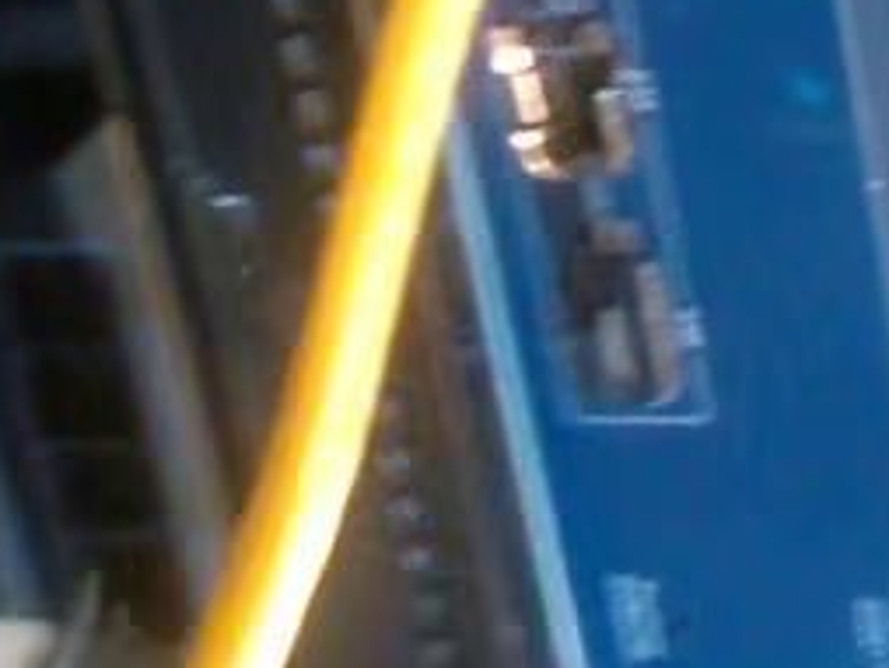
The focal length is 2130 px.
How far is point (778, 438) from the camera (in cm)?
21.5
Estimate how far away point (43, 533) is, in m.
0.24
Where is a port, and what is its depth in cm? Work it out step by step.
Position in the image: (621, 327)
Edges: (598, 218), (636, 406)
Apparent size = √((636 - 598)² + (406 - 218)²) = 192 px
Physical size ≈ 2.1 cm
Distance from the camera = focal length × physical size / apparent size = 2130 × 2.1 / 192 = 23.3 cm
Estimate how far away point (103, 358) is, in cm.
22.8
